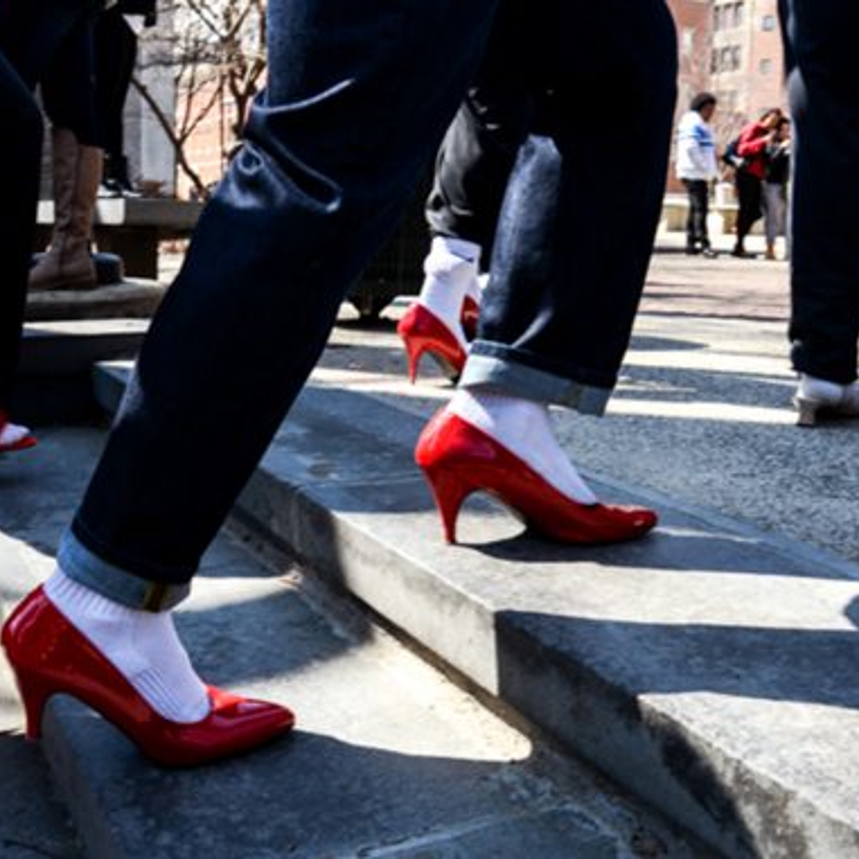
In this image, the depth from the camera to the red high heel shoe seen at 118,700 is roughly 1.46 m.
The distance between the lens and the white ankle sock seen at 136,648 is 1.46 m.
